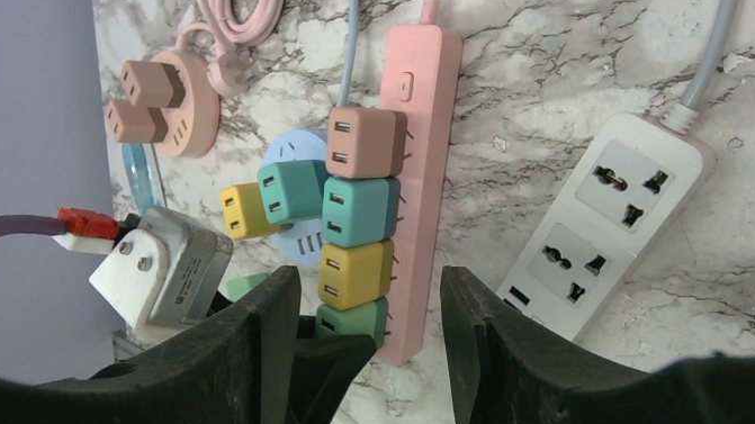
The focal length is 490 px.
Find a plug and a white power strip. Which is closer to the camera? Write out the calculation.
Plug: at (365, 131), depth ≈ 28.2 cm
White power strip: at (644, 167), depth ≈ 22.4 cm
Depths: 22.4 < 28.2
Closer to the camera: white power strip
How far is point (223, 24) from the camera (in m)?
0.44
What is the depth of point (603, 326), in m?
0.28
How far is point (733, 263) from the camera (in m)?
0.23
